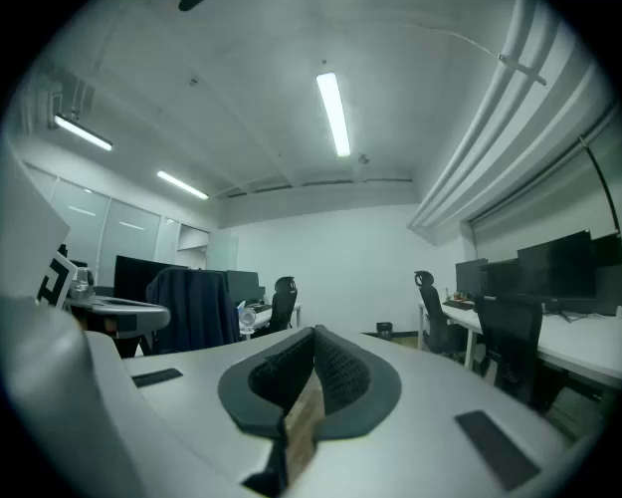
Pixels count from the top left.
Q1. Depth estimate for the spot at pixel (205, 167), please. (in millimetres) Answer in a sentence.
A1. Relative to the camera, the spot at pixel (205, 167) sits at a depth of 3012 millimetres.

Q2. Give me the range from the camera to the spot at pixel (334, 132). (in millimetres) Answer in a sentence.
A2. Relative to the camera, the spot at pixel (334, 132) sits at a depth of 1654 millimetres.

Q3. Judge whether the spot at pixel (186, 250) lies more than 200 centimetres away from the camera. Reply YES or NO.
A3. YES

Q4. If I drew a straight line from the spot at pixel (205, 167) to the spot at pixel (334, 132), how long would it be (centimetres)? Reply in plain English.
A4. Straight-line distance, the spot at pixel (205, 167) to the spot at pixel (334, 132): 321.4 centimetres.

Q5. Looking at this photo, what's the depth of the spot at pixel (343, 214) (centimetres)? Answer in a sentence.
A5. The spot at pixel (343, 214) appears at a camera distance of 328.7 centimetres.

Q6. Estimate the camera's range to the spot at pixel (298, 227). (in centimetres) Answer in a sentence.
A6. Looking through the camera, the spot at pixel (298, 227) is about 352.7 centimetres away.

